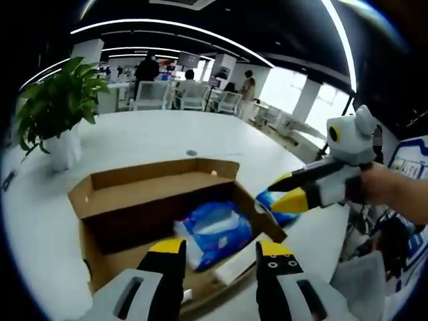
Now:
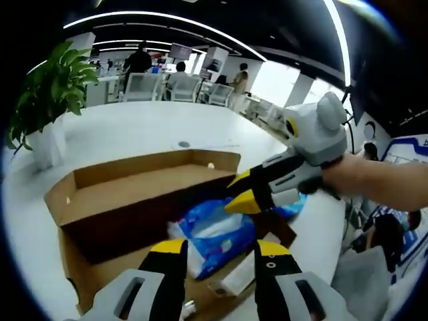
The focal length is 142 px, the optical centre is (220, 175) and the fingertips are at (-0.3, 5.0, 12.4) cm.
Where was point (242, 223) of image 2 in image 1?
[238, 223]
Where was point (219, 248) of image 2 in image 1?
[216, 244]
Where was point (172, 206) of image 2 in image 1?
[177, 206]
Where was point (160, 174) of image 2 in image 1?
[168, 179]
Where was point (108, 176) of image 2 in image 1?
[121, 180]
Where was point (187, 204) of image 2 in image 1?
[191, 205]
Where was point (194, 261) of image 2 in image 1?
[194, 254]
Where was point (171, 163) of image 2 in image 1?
[179, 170]
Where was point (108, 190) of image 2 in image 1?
[123, 192]
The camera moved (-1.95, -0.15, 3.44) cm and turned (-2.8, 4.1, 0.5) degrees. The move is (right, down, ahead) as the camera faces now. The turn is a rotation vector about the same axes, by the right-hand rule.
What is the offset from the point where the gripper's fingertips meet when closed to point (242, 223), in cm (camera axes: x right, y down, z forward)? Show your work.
Same point in image 1: (238, 223)
Lens distortion: small
Corrected for the turn = (238, 223) rotated by (2.8, -4.1, -0.5) degrees = (228, 215)
Disparity in x = 228 − 242 = -14 px
Pixels from centre = 228 − 220 = 8 px
Depth = (focal length × move right − pixels from centre × move ahead) ÷ disparity = (142 × (-1.95) − 8 × 3.44) ÷ (-14) = (-276.9 − 27.52) ÷ (-14) = -304.42 ÷ (-14) = 21.7 cm
Right of the camera ≈ 3.4 cm
Down from the camera ≈ 7.6 cm
Offset = (right, down, depth) − fingertips = (3.4, 7.6, 21.7) − (-0.3, 5.0, 12.4) = (3.7, 2.6, 9.3) cm
Between the fingers? no
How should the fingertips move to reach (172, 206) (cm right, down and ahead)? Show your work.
Same point in image 1: (177, 206)
Lens distortion: small
Corrected for the turn = (177, 206) rotated by (2.8, -4.1, -0.5) degrees = (166, 200)
Disparity in x = 166 − 172 = -6 px, too small to triangulate
Depth ≈ 19.1 cm
Right of the camera ≈ -7.0 cm
Down from the camera ≈ 4.3 cm
Offset = (right, down, depth) − fingertips = (-7.0, 4.3, 19.1) − (-0.3, 5.0, 12.4) = (-6.7, -0.7, 6.7) cm
Between the fingers? no
